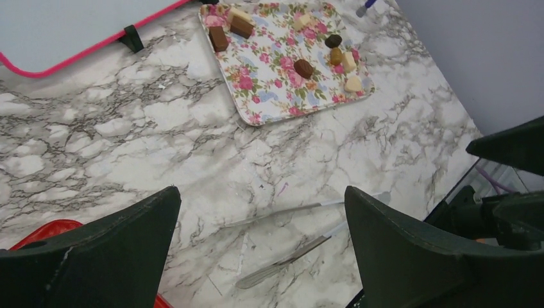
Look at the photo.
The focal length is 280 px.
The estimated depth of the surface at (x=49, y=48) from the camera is 30.0 centimeters.
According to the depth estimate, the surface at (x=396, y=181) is 51.1 centimeters from the camera.
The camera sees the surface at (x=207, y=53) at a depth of 42.4 centimeters.
